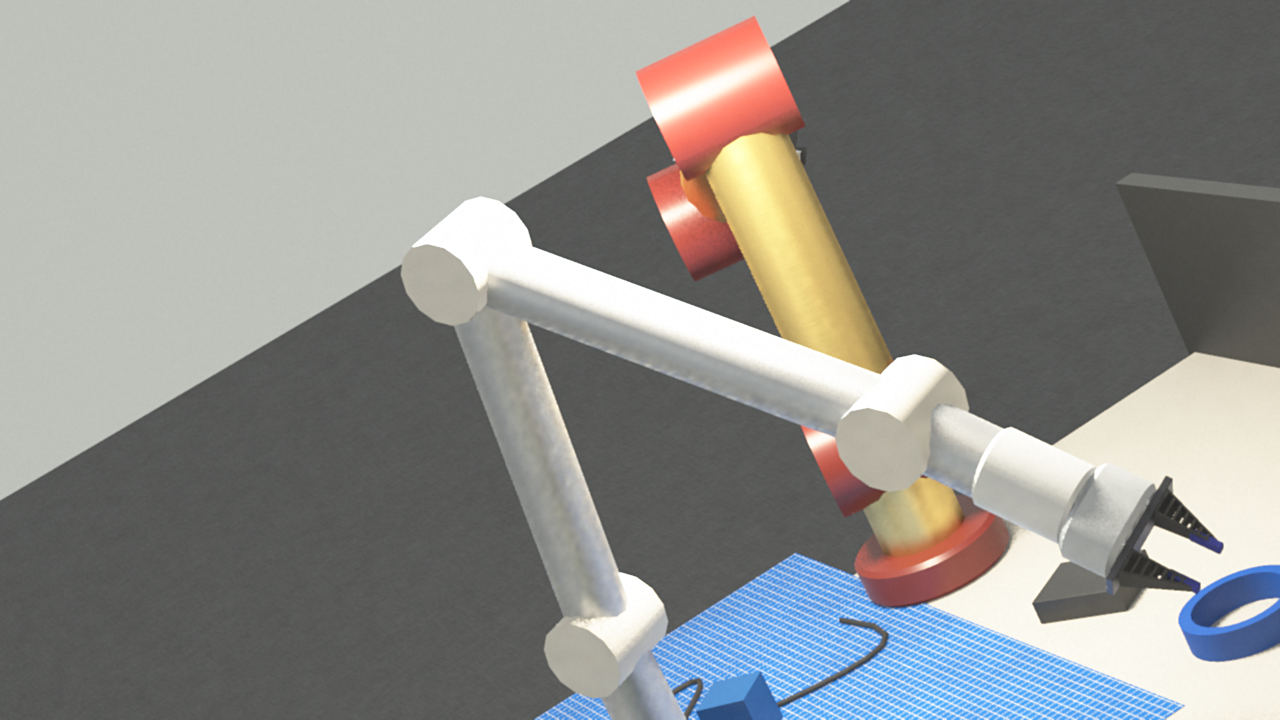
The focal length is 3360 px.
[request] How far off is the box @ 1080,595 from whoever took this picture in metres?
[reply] 2.65 meters
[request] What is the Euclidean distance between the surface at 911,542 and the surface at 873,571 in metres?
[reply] 0.04 meters
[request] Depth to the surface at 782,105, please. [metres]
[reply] 2.74 meters
